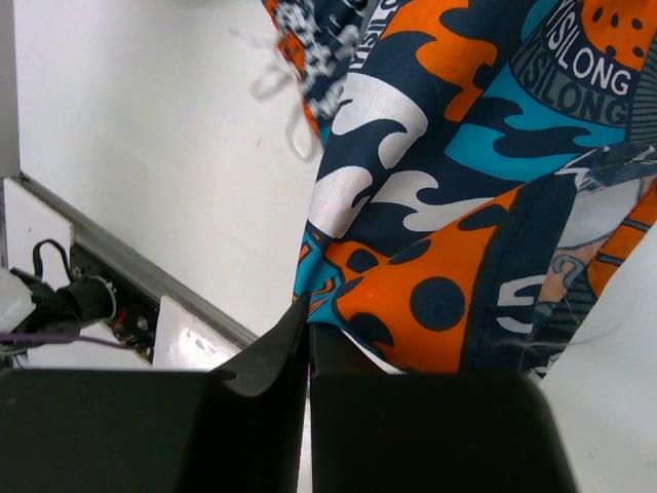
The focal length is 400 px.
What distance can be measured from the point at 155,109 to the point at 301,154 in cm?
19.4

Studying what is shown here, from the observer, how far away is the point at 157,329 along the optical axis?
53.5 cm

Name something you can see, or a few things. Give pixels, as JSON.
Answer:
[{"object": "shorts", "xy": [462, 205]}]

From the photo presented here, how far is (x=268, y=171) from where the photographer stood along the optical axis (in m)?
0.38

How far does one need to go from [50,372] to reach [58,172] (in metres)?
0.66

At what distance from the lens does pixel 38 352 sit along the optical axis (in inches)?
28.62

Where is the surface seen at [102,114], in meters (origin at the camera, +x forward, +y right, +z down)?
(0.485, -0.276, -0.169)

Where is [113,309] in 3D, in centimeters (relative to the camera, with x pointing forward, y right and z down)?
(55.4, -29.8, 7.7)

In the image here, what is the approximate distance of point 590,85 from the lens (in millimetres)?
195

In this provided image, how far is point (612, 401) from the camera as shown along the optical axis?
0.28 m

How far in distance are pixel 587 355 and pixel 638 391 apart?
0.04 meters

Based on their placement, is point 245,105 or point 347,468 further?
point 245,105

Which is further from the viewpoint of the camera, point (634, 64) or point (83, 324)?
point (83, 324)

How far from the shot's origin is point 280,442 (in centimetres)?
5.5

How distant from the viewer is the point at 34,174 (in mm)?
604

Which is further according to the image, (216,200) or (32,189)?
(32,189)

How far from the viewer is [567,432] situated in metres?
0.31
